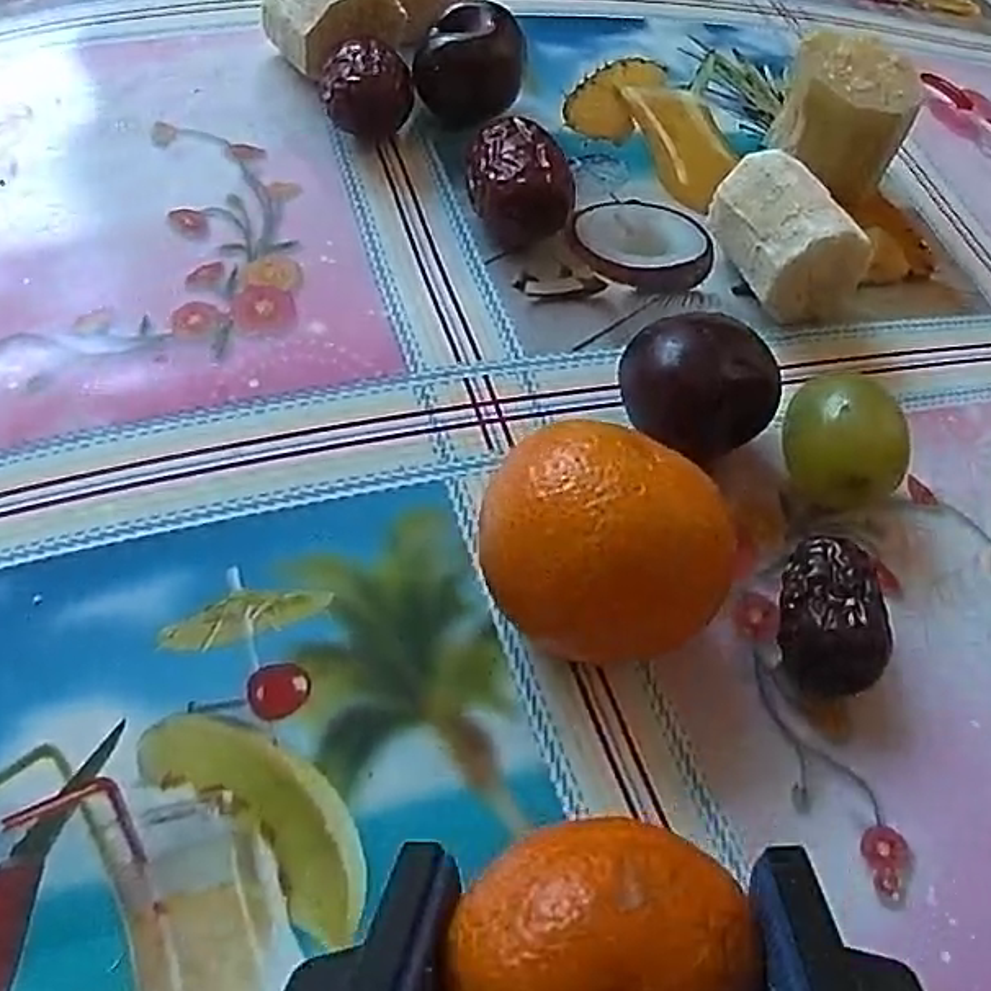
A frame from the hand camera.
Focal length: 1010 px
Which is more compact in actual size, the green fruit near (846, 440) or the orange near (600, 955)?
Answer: the green fruit
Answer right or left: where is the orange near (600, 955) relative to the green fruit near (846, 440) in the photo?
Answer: left
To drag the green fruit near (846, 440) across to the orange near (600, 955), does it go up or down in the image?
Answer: down
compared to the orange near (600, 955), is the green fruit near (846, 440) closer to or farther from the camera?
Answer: farther
